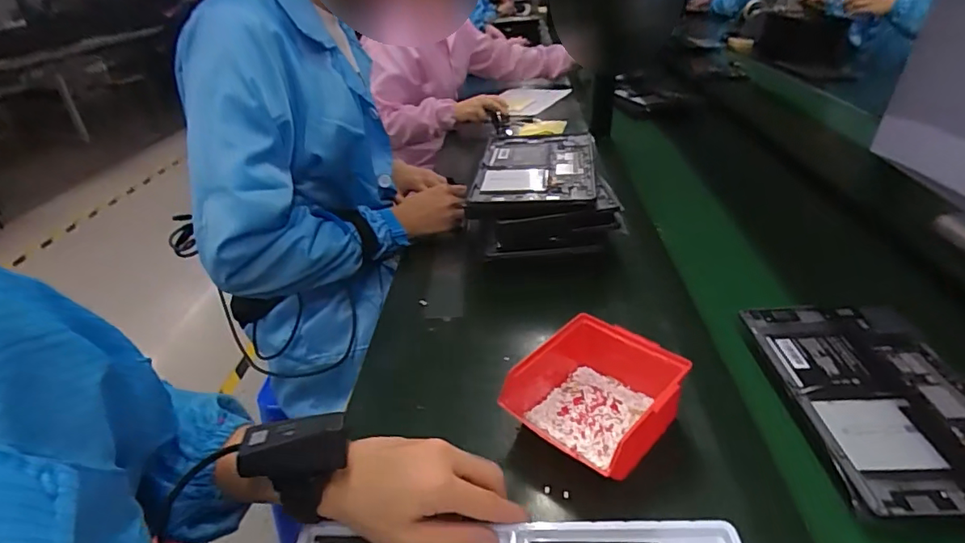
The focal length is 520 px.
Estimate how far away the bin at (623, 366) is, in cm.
48.2
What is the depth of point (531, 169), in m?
0.772
